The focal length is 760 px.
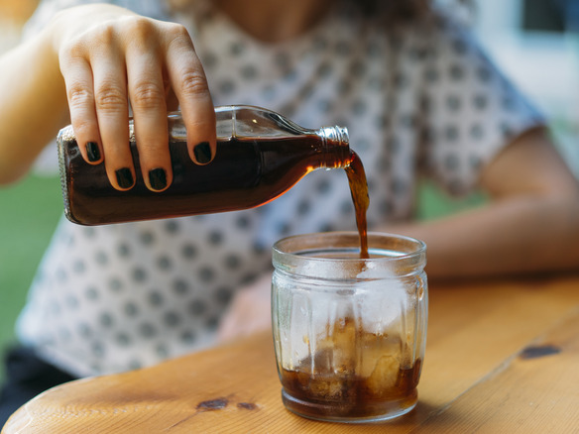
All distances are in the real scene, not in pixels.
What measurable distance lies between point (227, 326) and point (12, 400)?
13.5 inches

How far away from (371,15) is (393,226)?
0.44 meters

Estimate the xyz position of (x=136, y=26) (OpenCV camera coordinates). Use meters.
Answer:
(-0.12, -0.15, 0.61)

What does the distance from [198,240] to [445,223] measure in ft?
1.26

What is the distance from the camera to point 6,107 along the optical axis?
807mm

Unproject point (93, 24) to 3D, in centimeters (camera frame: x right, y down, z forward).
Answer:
(-17, -17, 66)

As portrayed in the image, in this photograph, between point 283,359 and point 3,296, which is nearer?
point 283,359

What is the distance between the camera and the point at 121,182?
0.59 metres

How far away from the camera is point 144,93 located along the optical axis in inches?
22.6

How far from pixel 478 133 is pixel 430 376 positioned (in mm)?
650

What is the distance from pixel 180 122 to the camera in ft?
1.95

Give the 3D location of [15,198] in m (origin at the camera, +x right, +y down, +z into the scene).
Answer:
(-1.43, -0.10, 3.93)

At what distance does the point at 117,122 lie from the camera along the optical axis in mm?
567

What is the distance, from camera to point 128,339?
121 centimetres

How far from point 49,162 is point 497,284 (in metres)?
2.84

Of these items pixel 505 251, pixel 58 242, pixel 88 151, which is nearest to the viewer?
pixel 88 151

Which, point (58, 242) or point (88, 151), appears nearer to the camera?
point (88, 151)

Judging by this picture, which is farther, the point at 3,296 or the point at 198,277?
the point at 3,296

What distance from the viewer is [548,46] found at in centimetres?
706

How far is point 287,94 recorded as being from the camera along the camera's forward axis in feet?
4.24

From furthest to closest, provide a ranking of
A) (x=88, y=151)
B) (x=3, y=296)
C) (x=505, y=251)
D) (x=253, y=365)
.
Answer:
(x=3, y=296) → (x=505, y=251) → (x=253, y=365) → (x=88, y=151)

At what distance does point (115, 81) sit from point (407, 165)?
2.72 ft

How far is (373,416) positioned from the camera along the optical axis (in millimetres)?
616
